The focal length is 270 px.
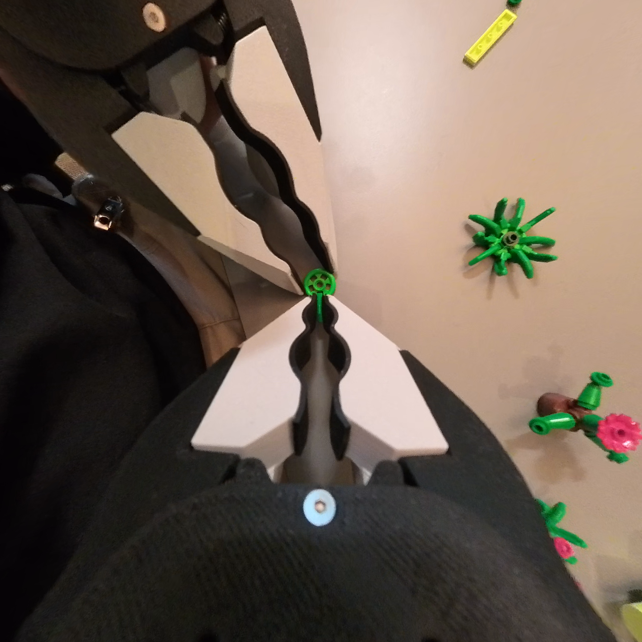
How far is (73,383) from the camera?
12.4cm

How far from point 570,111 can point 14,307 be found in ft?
0.963

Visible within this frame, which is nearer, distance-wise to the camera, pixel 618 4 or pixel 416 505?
pixel 416 505

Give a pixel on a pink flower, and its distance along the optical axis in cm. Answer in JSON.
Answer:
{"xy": [619, 433], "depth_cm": 11.0}

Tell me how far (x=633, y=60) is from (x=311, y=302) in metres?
0.218

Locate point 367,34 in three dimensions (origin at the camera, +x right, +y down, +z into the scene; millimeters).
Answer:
(28, -175, 164)

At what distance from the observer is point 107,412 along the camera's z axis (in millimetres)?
132

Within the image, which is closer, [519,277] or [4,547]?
[4,547]

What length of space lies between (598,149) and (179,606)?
242 mm

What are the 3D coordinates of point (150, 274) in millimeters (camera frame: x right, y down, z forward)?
(-123, -33, 194)

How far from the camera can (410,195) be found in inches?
6.21

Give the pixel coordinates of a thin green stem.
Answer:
(319, 310)

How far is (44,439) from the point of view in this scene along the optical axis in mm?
115

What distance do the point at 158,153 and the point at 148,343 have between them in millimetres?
108

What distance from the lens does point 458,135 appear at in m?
0.155

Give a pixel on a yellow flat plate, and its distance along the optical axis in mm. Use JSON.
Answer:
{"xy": [490, 38], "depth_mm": 152}

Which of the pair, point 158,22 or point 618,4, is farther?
point 618,4

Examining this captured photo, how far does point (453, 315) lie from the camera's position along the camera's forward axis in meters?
0.152

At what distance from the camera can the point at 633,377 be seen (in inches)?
5.50

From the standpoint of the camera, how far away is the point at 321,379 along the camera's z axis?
16.0cm
